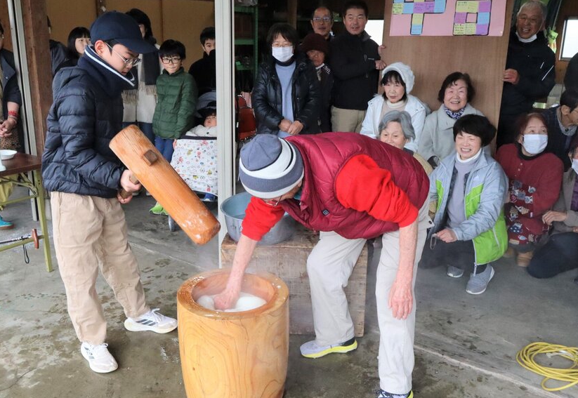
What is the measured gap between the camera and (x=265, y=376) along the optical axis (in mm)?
2052

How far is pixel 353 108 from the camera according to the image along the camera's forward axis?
421 cm

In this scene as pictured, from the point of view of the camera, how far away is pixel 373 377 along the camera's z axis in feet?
8.05

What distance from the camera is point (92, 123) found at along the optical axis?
86.6 inches

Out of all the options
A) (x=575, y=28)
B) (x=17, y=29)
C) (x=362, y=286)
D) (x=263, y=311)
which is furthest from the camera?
(x=575, y=28)

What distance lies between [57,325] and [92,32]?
156 cm

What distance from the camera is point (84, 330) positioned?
246cm

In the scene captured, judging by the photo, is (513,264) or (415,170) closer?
(415,170)

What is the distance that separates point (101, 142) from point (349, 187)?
3.71ft

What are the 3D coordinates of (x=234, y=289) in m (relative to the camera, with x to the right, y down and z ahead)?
(-0.22, 0.37, 2.17)

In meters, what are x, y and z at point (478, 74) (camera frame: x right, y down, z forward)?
(1.31, -0.86, 3.73)

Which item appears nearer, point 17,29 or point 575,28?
point 17,29

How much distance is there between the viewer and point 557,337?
286 centimetres

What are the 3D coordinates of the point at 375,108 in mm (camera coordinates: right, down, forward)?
(601, -631, 3748)

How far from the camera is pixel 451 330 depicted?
9.46 ft

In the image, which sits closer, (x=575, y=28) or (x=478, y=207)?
(x=478, y=207)

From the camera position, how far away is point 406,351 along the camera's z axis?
219 cm

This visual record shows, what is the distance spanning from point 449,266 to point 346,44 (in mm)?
1814

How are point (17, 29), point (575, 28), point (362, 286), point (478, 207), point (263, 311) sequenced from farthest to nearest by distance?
point (575, 28), point (17, 29), point (478, 207), point (362, 286), point (263, 311)

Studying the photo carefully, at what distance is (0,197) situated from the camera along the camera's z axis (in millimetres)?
4221

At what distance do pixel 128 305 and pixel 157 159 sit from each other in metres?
1.01

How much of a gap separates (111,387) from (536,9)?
360cm

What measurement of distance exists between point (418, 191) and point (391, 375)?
77cm
